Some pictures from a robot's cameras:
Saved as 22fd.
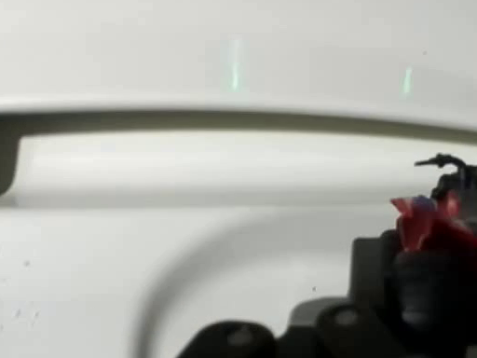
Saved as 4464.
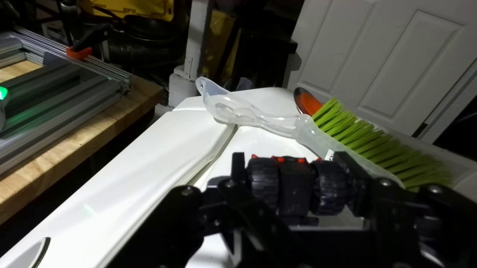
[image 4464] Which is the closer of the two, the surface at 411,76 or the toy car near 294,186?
toy car near 294,186

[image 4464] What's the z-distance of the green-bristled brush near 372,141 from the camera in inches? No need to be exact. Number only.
10

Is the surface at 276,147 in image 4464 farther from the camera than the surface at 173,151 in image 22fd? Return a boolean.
True

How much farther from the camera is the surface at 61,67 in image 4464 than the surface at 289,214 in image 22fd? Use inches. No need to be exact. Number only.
9

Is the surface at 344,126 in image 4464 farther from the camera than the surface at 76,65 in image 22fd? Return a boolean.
True

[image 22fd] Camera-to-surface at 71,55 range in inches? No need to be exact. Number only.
9

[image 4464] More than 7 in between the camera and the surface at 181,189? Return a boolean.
False

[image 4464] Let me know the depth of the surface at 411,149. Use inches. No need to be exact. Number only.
10

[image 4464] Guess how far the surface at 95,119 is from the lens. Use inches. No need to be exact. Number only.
17

